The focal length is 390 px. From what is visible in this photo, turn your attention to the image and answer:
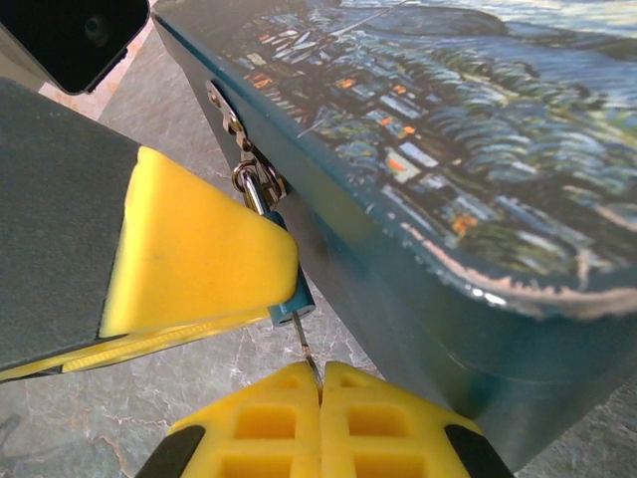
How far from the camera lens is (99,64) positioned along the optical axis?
0.13 meters

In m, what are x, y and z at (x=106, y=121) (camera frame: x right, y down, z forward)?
(-0.294, -0.155, 0.524)

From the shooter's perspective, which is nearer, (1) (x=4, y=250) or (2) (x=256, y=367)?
(1) (x=4, y=250)

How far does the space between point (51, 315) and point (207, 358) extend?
18.0 cm

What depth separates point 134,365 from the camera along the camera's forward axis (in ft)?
0.90

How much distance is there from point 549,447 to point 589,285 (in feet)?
0.38

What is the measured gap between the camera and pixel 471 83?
0.07 metres

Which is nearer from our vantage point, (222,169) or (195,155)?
(222,169)

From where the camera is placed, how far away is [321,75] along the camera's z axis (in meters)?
0.08

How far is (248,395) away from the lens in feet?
0.24

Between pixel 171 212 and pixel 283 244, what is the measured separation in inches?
0.95

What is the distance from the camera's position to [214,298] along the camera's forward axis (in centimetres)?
7.5

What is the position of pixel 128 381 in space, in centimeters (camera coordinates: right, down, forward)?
(-13.6, 10.3, 27.2)

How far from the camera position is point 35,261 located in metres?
0.07

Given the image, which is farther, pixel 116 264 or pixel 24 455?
pixel 24 455

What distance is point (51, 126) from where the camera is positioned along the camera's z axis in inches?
2.86
